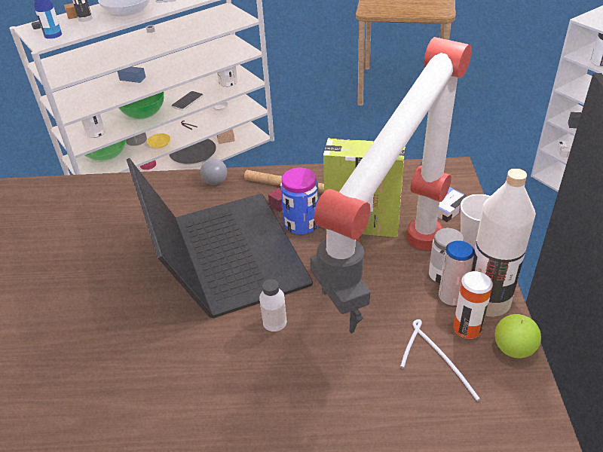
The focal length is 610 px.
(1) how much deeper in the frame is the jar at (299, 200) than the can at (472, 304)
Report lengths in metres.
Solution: About 0.23 meters
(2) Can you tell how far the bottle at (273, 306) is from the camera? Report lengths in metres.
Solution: About 1.14 meters
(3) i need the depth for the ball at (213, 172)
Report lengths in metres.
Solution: About 1.50 meters
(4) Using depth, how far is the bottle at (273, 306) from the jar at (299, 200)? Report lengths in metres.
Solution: About 0.28 meters
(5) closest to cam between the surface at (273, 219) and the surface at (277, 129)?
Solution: The surface at (273, 219)
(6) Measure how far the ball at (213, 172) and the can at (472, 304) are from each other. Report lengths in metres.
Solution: About 0.71 meters
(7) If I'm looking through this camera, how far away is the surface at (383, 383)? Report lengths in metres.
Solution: About 1.09 meters
